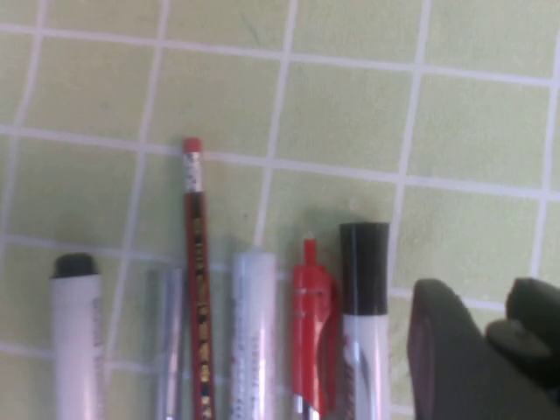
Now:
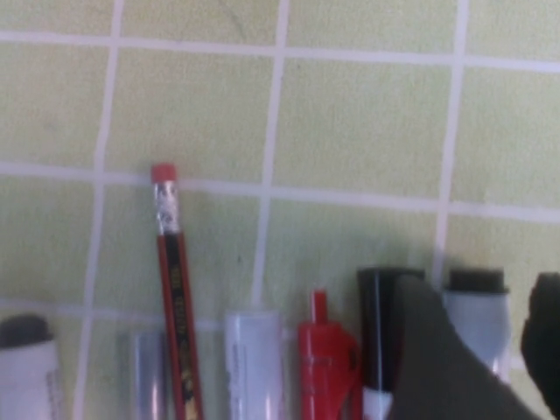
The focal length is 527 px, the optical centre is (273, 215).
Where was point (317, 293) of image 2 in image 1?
[307, 242]
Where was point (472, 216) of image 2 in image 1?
[424, 186]
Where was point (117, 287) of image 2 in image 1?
[152, 232]
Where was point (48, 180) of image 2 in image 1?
[101, 148]
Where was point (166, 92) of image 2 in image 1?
[196, 84]
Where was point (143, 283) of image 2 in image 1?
[172, 229]
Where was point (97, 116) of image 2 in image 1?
[141, 100]
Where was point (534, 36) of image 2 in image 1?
[475, 53]
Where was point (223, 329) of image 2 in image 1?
[232, 266]
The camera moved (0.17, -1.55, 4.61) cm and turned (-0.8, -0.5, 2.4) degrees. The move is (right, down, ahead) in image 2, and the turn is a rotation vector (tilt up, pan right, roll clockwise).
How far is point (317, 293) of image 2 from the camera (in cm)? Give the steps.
Same point in image 1: (307, 242)
Lens distortion: small
Corrected for the turn = (307, 242) rotated by (0.8, 0.5, -2.4) degrees = (313, 233)
Parallax in y = 233 - 293 = -60 px
Pixels from centre = 233 - 215 = 18 px
Depth = (focal length * move down - pixels from centre * move ahead) / parallax = (527 * (-1.55) - 18 * 4.61) / (-60) = (-816.85 - 82.98) / (-60) = -899.83 / (-60) = 15.0 cm
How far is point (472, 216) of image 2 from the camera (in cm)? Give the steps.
Same point in image 1: (424, 186)
Lens distortion: small
Corrected for the turn = (424, 186) rotated by (0.8, 0.5, -2.4) degrees = (428, 172)
Parallax in x = 428 - 472 = -44 px
Pixels from centre = 428 - 273 = 155 px
Depth = (focal length * move right - pixels from centre * move ahead) / parallax = (527 * 0.17 - 155 * 4.61) / (-44) = (89.59 - 714.55) / (-44) = -624.96 / (-44) = 14.2 cm
